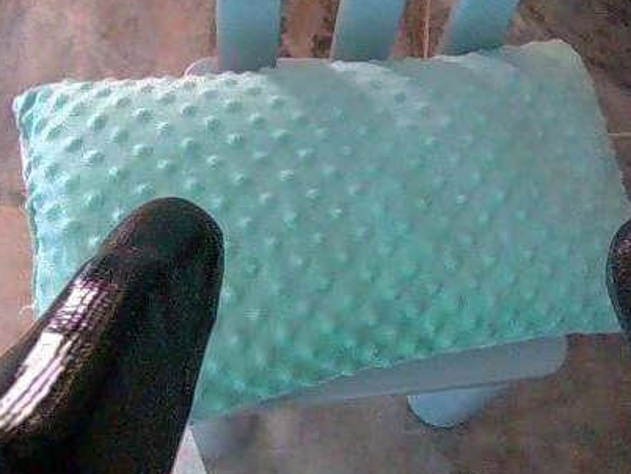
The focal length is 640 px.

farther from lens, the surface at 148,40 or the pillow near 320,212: the surface at 148,40
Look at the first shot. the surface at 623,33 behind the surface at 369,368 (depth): 21.8 inches
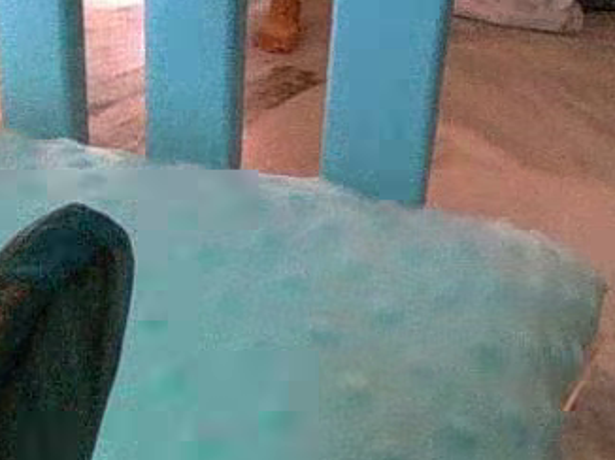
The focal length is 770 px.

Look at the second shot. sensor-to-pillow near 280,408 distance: 7.1 inches
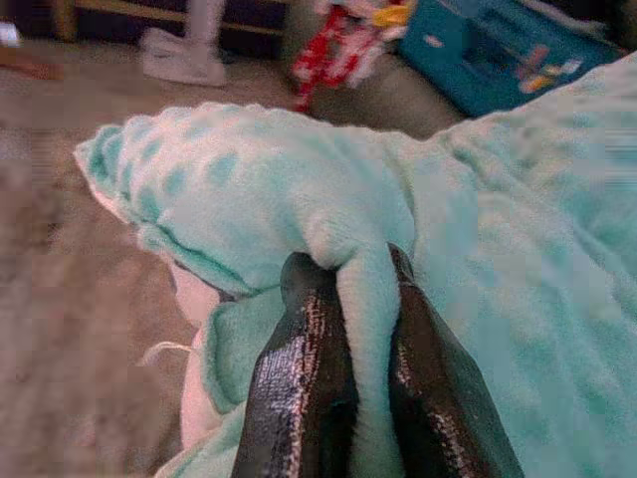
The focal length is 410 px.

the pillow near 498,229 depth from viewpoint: 5.0 inches
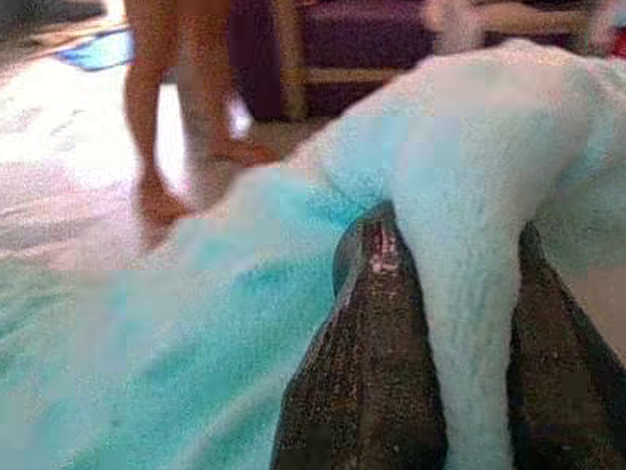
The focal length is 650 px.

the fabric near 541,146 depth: 3.3 inches
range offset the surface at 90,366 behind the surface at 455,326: 2.3 inches
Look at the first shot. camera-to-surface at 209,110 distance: 16.1 inches
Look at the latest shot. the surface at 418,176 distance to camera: 3.2 inches
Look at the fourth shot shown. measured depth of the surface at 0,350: 6.7 inches
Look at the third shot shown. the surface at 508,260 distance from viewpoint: 4.7 inches
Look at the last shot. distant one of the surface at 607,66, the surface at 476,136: the surface at 607,66
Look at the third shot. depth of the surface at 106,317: 34.6 inches
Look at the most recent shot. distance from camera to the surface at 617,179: 4.5 inches
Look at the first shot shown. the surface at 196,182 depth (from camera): 15.3 inches
